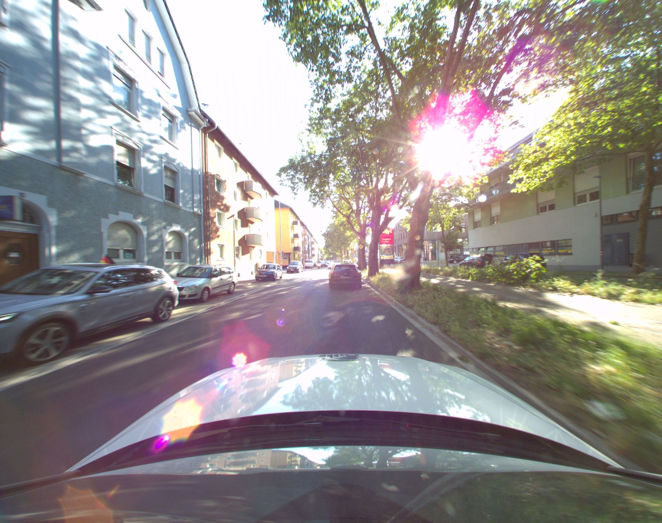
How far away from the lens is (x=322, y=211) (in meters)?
31.4

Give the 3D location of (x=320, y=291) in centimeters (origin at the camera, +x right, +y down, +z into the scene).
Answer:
(-73, 153, 1215)

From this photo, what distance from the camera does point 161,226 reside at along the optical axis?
13.4 m

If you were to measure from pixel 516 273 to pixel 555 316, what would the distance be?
665cm

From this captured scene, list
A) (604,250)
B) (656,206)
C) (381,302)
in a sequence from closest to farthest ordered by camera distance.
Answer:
1. (381,302)
2. (656,206)
3. (604,250)

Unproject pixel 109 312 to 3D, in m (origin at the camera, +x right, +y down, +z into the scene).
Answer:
(-4.83, 1.11, 5.29)

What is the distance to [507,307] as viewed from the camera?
18.3 ft

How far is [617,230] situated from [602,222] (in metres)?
1.28

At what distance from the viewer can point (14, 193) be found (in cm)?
734

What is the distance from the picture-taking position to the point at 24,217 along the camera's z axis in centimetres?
644

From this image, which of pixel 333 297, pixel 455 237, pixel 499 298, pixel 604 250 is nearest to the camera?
pixel 499 298

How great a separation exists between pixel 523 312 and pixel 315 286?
34.3 feet

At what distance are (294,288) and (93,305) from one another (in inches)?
363

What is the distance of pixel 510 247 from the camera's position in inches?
1148

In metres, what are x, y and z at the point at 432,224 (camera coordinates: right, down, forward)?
(13.83, -4.96, 35.35)

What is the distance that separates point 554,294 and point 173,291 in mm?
11219

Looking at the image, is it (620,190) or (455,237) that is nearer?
(620,190)

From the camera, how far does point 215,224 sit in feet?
65.0

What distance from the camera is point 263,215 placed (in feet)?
106

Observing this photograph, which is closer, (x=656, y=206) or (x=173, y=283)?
(x=173, y=283)

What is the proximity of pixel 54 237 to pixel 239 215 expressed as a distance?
16.1 m

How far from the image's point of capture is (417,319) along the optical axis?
6.21 meters

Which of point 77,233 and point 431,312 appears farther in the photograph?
point 77,233
